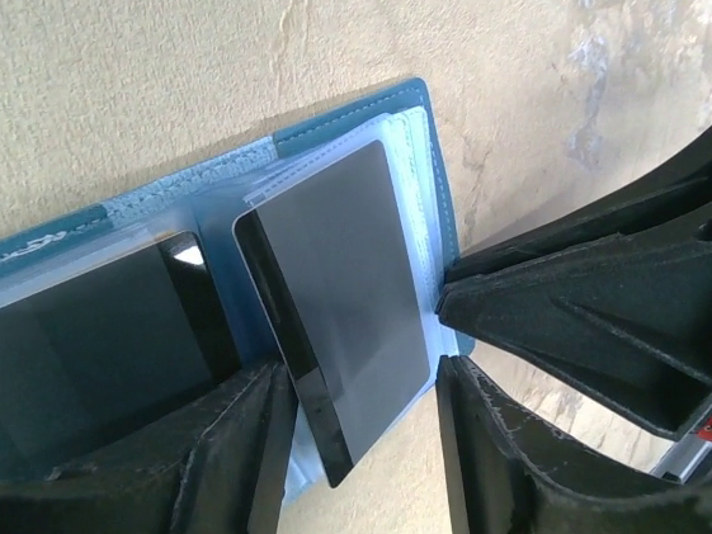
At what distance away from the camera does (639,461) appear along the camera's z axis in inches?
13.98

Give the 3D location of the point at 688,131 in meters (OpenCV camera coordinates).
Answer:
(0.195, -0.080, 0.305)

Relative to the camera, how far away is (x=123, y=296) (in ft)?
0.390

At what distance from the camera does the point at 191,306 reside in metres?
0.128

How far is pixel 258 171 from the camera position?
139 millimetres

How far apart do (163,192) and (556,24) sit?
16.7 centimetres

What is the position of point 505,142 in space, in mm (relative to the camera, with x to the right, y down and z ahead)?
(57, -47, 203)

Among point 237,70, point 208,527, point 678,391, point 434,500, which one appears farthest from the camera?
point 434,500

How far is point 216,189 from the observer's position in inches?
5.23

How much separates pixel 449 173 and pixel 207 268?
9.5 cm

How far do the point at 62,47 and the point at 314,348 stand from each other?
0.087m

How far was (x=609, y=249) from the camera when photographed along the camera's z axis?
0.148m

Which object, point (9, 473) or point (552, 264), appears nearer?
point (9, 473)

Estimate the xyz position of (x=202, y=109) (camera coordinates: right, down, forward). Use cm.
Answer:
(-3.6, -3.7, 13.2)

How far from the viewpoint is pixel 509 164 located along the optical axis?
20.7cm

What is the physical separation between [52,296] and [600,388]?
0.149 meters

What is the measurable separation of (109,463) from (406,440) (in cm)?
13.9

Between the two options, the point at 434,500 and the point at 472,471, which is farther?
the point at 434,500

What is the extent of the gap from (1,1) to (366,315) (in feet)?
0.354

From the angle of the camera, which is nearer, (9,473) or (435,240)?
(9,473)

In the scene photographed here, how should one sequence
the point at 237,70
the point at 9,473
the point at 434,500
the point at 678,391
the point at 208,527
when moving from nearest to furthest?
the point at 208,527, the point at 9,473, the point at 237,70, the point at 678,391, the point at 434,500

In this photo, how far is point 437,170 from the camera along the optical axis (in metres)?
0.180

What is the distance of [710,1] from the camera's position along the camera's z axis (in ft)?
0.959
